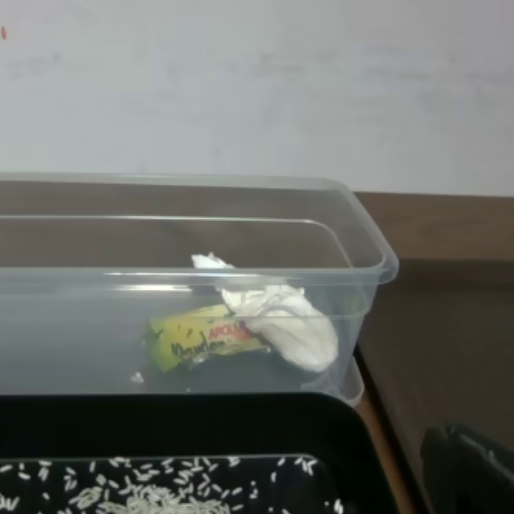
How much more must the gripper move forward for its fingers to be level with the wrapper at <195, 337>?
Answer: 17.1 centimetres.
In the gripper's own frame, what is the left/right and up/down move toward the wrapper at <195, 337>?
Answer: Left: 0.6 centimetres / down: 8.7 centimetres.
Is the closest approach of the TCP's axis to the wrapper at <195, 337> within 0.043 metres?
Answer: no
